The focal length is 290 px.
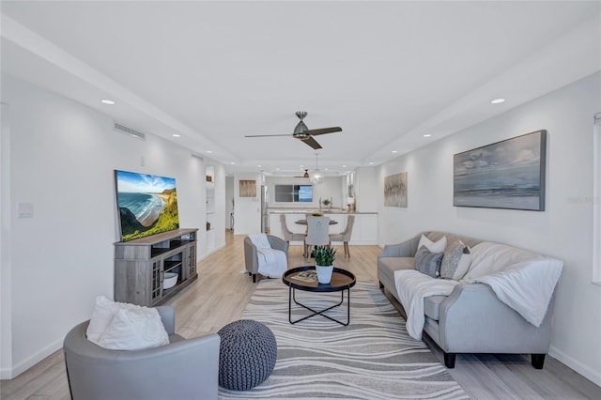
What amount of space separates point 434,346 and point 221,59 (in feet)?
10.3

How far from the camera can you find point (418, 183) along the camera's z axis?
5.53 meters

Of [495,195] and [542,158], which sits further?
[495,195]

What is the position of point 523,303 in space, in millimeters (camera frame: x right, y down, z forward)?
(1737, 808, 2273)

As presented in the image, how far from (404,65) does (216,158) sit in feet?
17.6

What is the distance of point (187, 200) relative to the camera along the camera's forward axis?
17.9 ft

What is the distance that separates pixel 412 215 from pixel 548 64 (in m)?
3.98

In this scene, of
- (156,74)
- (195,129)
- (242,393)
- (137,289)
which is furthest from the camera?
(195,129)

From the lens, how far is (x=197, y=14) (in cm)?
166

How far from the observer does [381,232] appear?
25.9 ft

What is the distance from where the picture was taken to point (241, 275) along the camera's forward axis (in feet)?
16.8

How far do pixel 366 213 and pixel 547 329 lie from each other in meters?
5.96

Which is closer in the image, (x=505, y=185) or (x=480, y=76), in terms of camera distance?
(x=480, y=76)

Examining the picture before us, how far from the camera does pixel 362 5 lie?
1.57 m

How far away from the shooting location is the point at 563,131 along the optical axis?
246 centimetres

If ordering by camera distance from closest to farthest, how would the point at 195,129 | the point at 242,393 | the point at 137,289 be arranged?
1. the point at 242,393
2. the point at 137,289
3. the point at 195,129

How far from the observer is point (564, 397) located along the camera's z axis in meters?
2.04

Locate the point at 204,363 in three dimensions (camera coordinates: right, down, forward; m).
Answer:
(-0.54, 0.93, 1.65)

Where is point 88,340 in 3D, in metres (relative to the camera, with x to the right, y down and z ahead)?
(-1.15, 0.76, 1.58)

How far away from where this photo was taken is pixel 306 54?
2.12 metres

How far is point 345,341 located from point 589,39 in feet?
9.45

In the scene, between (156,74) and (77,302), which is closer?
(156,74)

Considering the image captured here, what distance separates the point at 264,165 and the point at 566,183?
6.83 m
